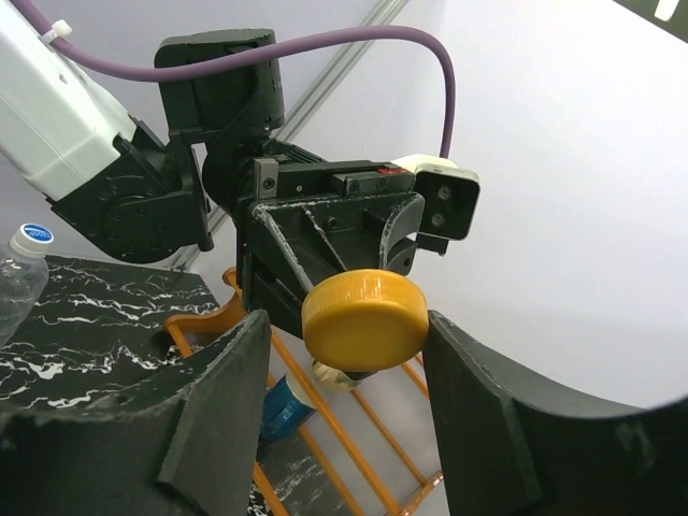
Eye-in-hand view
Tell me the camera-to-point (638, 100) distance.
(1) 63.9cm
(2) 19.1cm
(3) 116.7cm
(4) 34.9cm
1
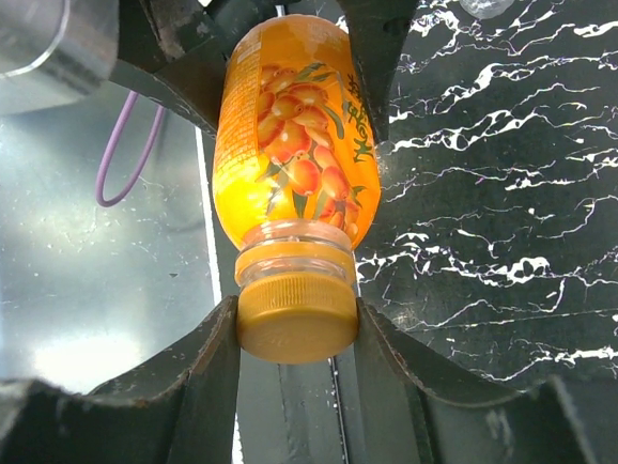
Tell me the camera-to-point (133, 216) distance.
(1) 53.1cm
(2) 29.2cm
1
